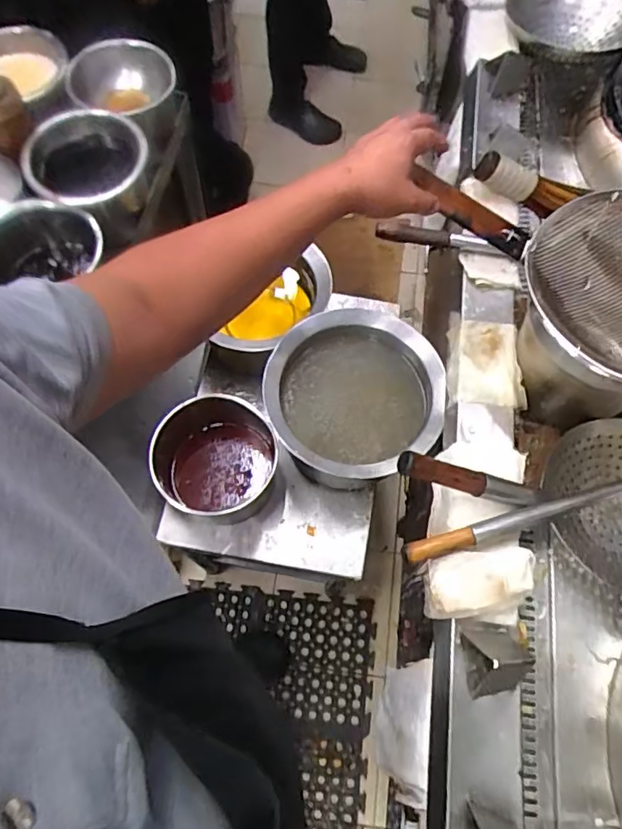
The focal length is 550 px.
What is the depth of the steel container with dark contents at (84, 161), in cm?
77.0
